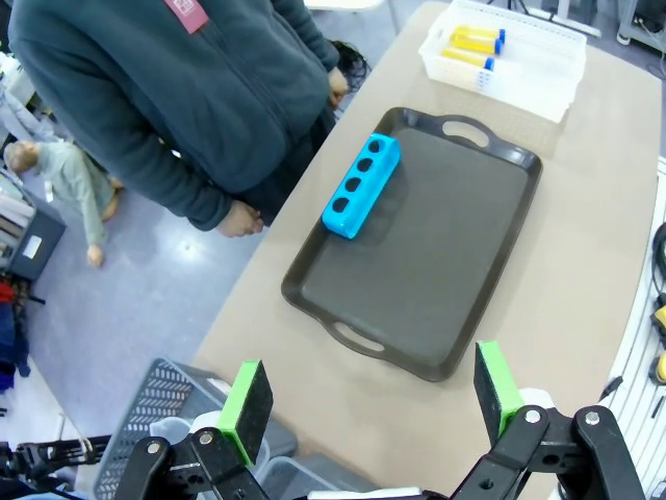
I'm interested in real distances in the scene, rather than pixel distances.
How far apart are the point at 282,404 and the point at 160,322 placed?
4.662 feet

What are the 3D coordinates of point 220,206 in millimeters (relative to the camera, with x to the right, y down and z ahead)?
(-230, -98, 726)

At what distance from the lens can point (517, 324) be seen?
49.2cm

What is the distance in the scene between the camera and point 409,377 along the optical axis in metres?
0.509

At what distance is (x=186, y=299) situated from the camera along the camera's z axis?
1722 mm

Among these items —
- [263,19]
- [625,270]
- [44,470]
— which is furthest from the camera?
[44,470]

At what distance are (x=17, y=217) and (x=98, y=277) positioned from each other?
33.41 inches

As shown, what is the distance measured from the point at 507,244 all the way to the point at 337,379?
1.044ft

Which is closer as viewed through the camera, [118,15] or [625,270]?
[118,15]

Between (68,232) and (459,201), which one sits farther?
(68,232)

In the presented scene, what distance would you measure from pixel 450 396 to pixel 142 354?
1.678 metres

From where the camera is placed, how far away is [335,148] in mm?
671

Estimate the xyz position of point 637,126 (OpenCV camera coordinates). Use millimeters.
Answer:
(578, -248, 527)

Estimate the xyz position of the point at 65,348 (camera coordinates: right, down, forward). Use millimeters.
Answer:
(-1672, 571, 1866)

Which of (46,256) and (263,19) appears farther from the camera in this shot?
(46,256)

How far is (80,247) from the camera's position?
6.941ft

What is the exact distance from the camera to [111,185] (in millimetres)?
2133

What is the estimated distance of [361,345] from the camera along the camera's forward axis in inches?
20.99

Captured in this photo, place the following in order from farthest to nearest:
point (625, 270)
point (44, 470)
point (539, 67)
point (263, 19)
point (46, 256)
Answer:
point (46, 256), point (44, 470), point (539, 67), point (263, 19), point (625, 270)

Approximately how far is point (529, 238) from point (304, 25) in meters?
0.605

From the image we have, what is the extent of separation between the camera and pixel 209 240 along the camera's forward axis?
181.0 centimetres

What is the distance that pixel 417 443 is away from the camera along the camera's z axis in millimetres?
475

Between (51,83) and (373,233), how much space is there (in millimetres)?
542
